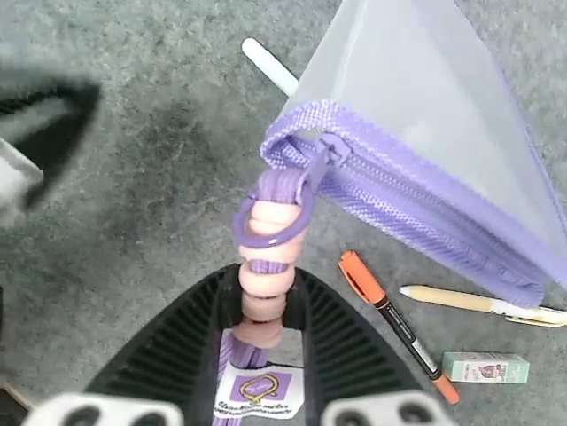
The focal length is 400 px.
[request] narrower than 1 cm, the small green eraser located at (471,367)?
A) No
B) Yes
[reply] A)
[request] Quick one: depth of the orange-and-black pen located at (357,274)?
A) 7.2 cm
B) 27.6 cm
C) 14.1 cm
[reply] B)
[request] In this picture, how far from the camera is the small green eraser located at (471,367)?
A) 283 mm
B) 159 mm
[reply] A)
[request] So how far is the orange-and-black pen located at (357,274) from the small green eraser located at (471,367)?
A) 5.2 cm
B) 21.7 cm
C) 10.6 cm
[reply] C)
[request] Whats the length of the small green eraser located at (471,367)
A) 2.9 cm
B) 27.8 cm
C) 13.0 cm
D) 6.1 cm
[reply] D)
